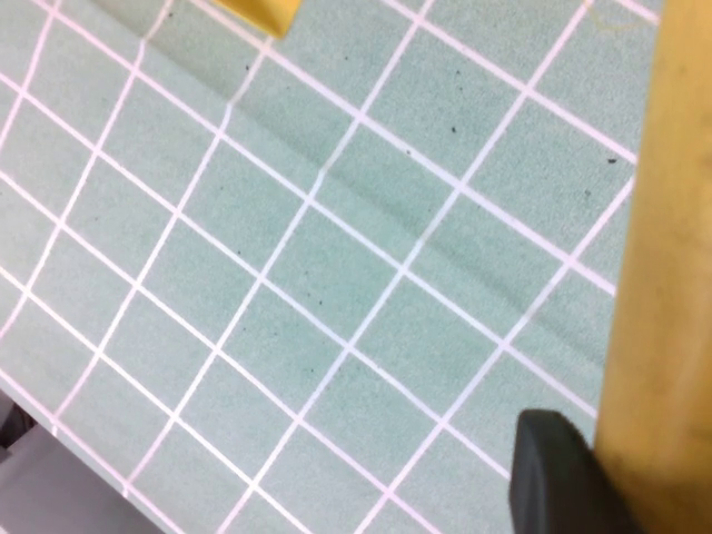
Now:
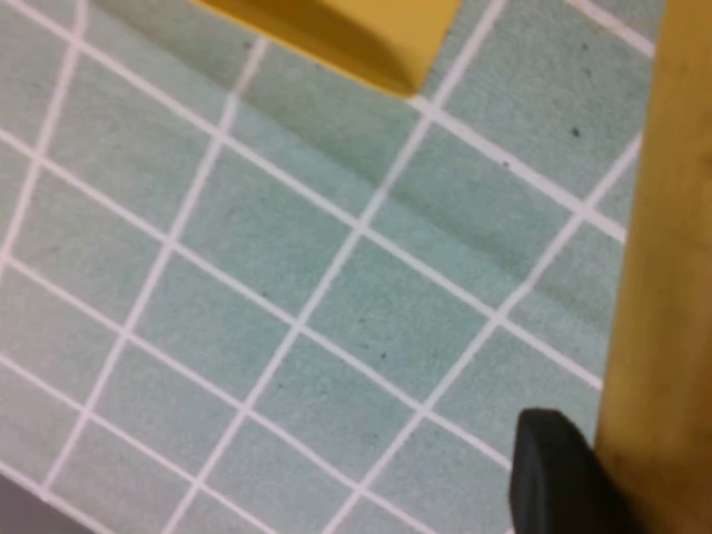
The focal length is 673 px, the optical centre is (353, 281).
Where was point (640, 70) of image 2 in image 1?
[490, 88]
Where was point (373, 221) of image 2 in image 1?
[317, 195]
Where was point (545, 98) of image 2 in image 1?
[431, 107]
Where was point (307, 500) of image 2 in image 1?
[257, 431]
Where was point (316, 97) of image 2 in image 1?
[284, 107]
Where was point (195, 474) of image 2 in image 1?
[173, 408]
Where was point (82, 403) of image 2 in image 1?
[97, 344]
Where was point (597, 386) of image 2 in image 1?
[473, 325]
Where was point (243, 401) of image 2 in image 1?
[215, 342]
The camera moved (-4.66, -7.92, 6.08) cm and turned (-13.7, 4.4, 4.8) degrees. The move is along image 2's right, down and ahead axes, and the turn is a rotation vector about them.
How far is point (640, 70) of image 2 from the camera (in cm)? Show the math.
Same point in image 1: (490, 88)
Lens distortion: small
Corrected for the turn = (490, 88) rotated by (13.7, -4.4, -4.8) degrees = (423, -109)
Shift in x = 423 - 640 = -217 px
Pixels from centre = 423 - 353 = 70 px
Depth = (focal length * move right - pixels from centre * move ahead) / shift = (673 * (-4.66) - 70 * 6.08) / (-217) = (-3136.18 - 425.6) / (-217) = -3561.78 / (-217) = 16.4 cm
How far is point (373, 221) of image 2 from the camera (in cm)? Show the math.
Same point in image 1: (317, 195)
Lens distortion: small
Corrected for the turn = (317, 195) rotated by (13.7, -4.4, -4.8) degrees = (246, 28)
Shift in y = 28 - 221 = -193 px
Pixels from centre = 28 - 281 = -253 px
Depth = (focal length * move down - pixels from centre * move ahead) / shift = (673 * (-7.92) - (-253) * 6.08) / (-193) = (-5330.16 - (-1538.24)) / (-193) = -3791.92 / (-193) = 19.6 cm
